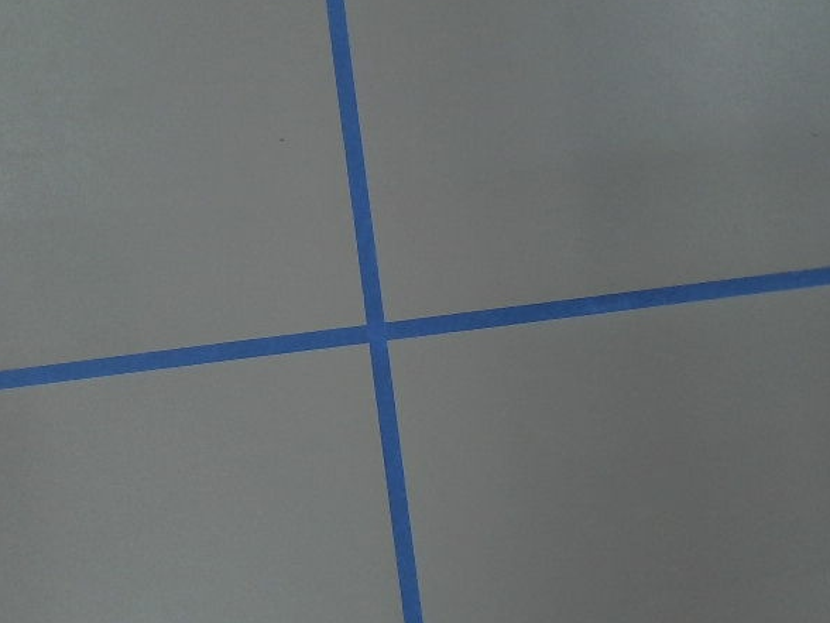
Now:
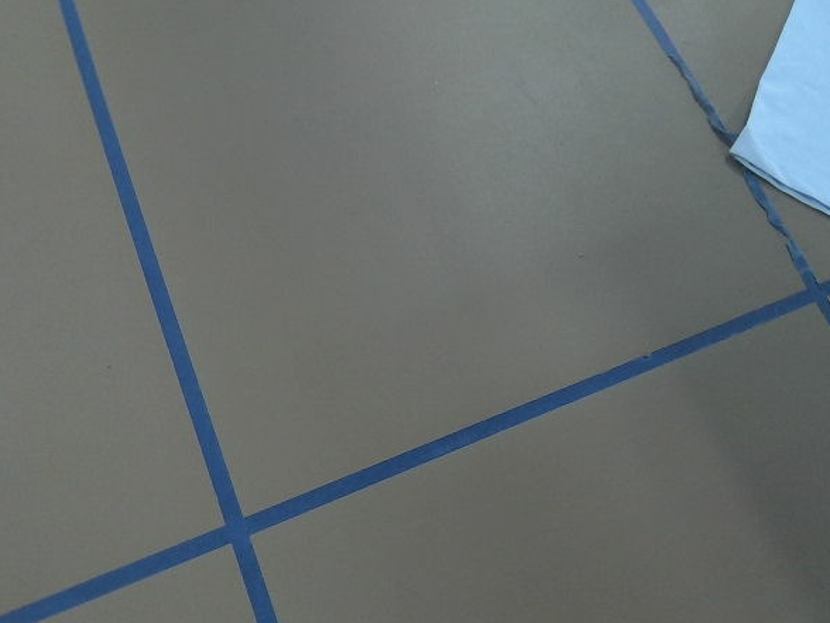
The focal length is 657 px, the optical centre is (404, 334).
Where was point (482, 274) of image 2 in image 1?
[694, 129]
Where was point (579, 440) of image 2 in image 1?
[746, 335]
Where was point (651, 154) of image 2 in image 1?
out of view
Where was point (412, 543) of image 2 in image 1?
[543, 390]
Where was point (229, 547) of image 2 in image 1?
[366, 346]
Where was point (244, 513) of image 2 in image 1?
[386, 318]
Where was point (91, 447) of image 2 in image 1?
[253, 216]
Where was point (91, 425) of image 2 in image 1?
[256, 195]
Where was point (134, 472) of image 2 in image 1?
[290, 252]
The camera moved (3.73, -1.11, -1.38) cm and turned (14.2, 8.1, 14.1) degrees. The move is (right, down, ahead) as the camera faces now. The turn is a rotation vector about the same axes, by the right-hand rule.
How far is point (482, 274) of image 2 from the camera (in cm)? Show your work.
Same point in image 1: (694, 129)
Lens distortion: small
With the camera's turn undone = (694, 129) rotated by (-14.2, -8.1, -14.1) degrees = (544, 255)
Shift in x = 544 − 482 = 62 px
Pixels from centre = 544 − 404 = 140 px
Depth = (focal length × move right − pixels from centre × move ahead) / shift = (657 × 3.73 − 140 × (-1.38)) / 62 = (2450.61 − (-193.2)) / 62 = 2643.81 / 62 = 42.6 cm
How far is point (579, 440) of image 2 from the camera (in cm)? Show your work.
Same point in image 1: (746, 335)
Lens distortion: small
With the camera's turn undone = (746, 335) rotated by (-14.2, -8.1, -14.1) degrees = (650, 425)
Shift in x = 650 − 579 = 71 px
Pixels from centre = 650 − 404 = 246 px
Depth = (focal length × move right − pixels from centre × move ahead) / shift = (657 × 3.73 − 246 × (-1.38)) / 71 = (2450.61 − (-339.48)) / 71 = 2790.09 / 71 = 39.3 cm
